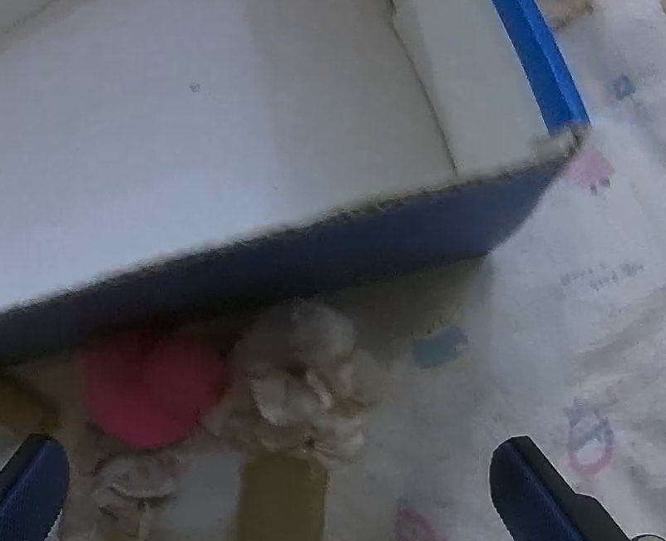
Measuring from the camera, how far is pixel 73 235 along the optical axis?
0.218m

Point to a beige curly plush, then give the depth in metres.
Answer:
(307, 386), 0.147 metres

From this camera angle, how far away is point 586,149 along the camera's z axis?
0.192m

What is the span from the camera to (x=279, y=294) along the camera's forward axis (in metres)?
0.161

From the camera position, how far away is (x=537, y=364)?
0.551 feet

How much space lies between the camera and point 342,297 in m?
0.192

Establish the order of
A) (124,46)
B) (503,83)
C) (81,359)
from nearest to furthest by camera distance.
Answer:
(503,83), (81,359), (124,46)

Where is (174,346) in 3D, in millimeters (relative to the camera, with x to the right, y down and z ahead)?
(-54, 26, 168)

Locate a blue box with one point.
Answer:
(153,269)

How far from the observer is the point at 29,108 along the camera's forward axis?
24.0 cm

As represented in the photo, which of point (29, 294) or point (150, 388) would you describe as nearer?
point (150, 388)

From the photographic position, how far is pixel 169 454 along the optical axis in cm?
18.1

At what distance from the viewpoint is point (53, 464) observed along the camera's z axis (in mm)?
93

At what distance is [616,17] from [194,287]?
0.764ft

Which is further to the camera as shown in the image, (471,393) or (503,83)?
(471,393)

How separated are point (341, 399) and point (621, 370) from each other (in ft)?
0.336

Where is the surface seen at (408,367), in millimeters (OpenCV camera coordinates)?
(27, 34, 179)

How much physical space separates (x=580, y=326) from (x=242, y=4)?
8.11 inches

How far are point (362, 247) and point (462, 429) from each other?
0.090m
